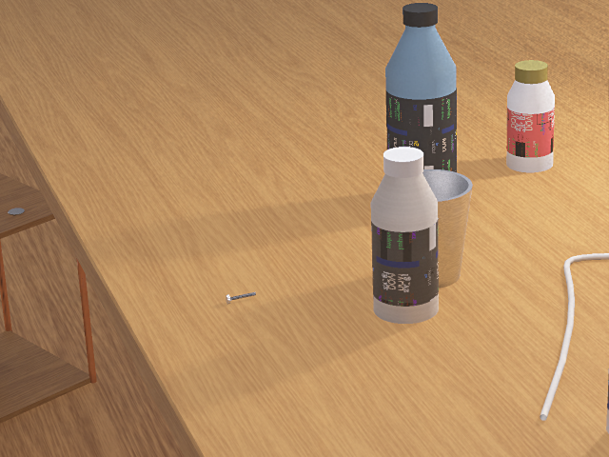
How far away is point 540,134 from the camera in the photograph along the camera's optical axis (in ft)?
4.89

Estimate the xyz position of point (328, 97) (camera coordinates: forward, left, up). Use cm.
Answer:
(172.0, -2.6, 13.9)

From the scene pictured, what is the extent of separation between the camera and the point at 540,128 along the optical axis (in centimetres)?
148.9

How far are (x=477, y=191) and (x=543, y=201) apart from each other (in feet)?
0.21

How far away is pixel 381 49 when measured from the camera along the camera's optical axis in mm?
1863

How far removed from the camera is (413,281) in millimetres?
1224

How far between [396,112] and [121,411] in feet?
4.38

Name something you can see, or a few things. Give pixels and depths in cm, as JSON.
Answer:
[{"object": "bottle", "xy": [422, 90], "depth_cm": 138.2}]

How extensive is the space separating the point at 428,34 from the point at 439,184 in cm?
14.8

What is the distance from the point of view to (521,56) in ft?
5.97

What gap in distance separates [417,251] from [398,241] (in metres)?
0.02

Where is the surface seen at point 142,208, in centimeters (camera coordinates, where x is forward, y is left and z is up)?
(146.5, 14.7, 1.8)

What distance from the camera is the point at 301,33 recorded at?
6.342ft

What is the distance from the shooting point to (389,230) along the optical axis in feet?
3.97

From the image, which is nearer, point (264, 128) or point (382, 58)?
point (264, 128)

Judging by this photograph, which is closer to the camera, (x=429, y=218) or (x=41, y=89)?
(x=429, y=218)

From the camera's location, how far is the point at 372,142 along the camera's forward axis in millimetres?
1594

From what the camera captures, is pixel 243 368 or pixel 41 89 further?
pixel 41 89
